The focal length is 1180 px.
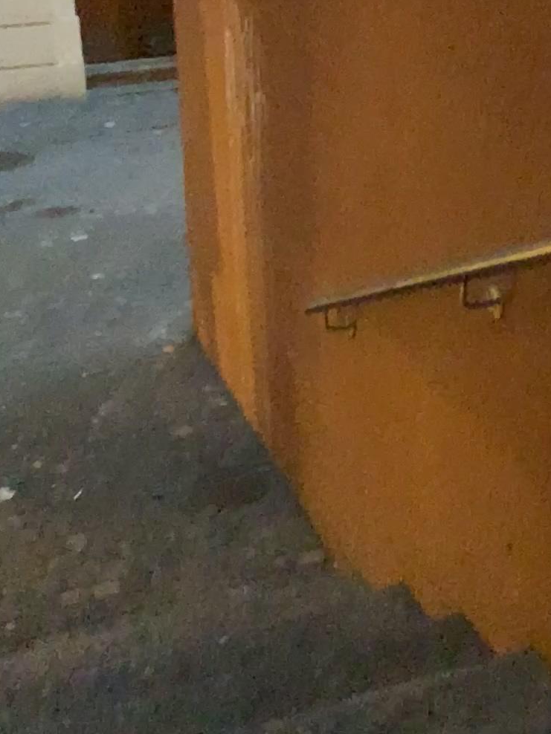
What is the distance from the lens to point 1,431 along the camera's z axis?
4730mm

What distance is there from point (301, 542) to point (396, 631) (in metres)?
1.01

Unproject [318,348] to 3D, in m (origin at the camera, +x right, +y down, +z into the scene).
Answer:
(0.13, -0.06, 3.56)

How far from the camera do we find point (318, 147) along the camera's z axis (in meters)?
3.30

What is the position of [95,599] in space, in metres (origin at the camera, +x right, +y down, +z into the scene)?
(-0.54, 0.70, 3.72)

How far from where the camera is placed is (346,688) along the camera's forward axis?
2.59 m

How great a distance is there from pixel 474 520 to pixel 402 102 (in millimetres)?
966

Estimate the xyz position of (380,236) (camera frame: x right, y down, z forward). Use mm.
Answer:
(263, -328, 2951)

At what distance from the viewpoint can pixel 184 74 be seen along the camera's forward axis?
462 cm

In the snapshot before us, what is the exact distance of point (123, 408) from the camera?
486 centimetres

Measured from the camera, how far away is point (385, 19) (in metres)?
2.69

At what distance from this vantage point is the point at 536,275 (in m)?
2.24

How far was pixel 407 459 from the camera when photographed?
3.00 m

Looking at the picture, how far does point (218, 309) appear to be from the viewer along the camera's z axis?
16.1ft
